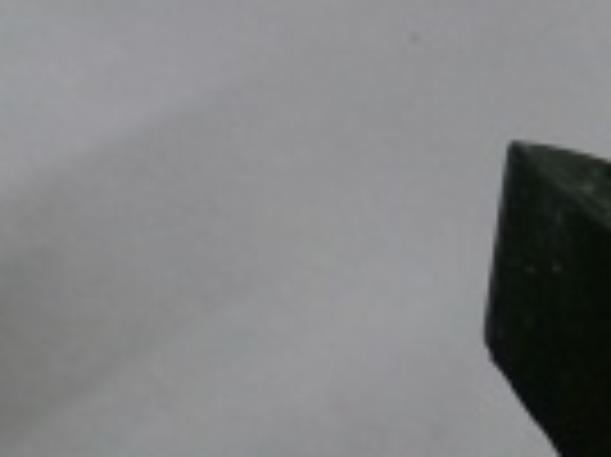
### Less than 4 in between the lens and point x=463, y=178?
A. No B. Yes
A

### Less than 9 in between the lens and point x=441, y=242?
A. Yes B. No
A

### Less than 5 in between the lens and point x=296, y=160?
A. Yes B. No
B

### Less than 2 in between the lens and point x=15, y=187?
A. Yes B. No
B

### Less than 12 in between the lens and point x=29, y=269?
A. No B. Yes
B

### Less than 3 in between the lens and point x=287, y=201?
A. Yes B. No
B

